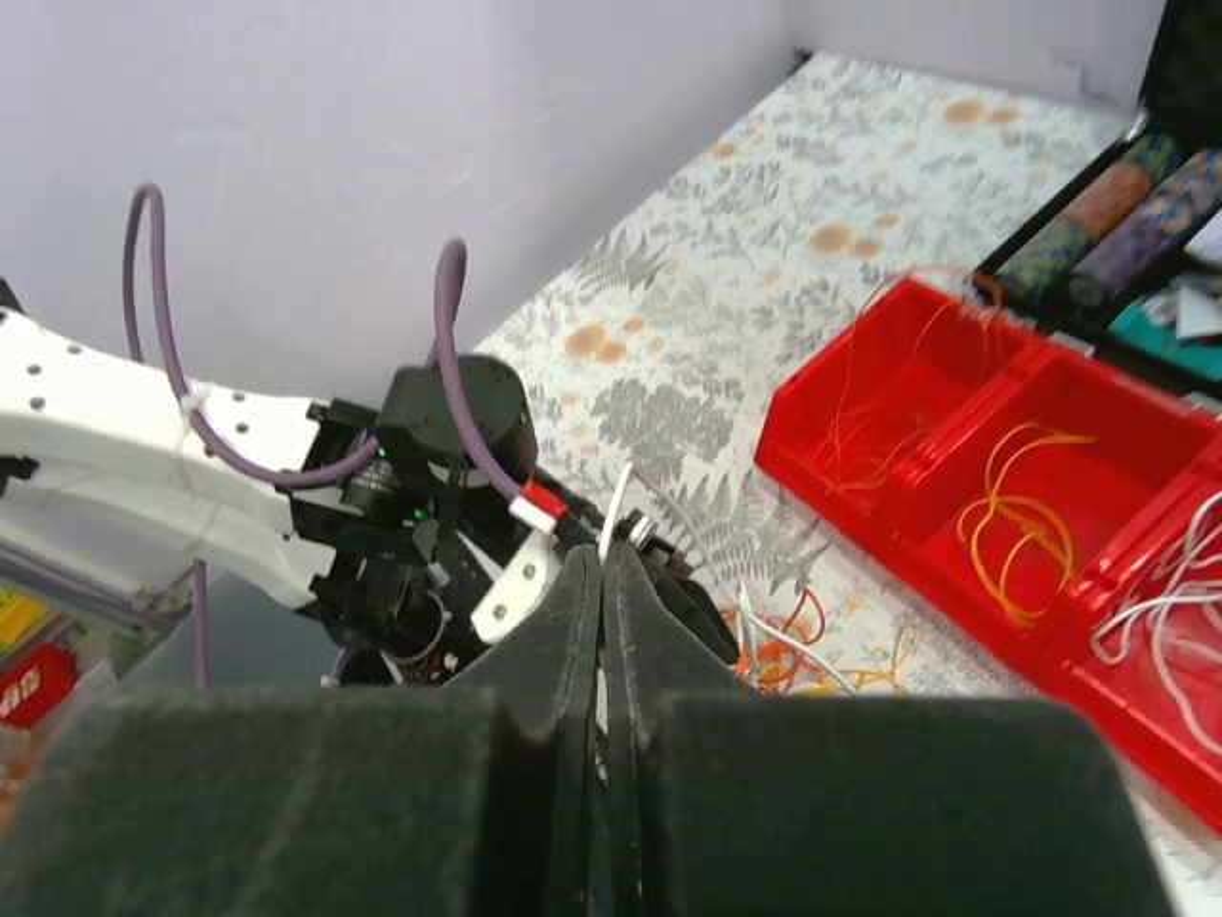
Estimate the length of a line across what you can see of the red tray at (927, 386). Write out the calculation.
Actual size ~ 18.2 cm
Edges: (976, 638), (1166, 395)
Apparent size = sqrt((1166 - 976)**2 + (638 - 395)**2) = 308 px
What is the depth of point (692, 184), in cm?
87.3
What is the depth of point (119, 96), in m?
0.60
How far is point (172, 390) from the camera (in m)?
0.40
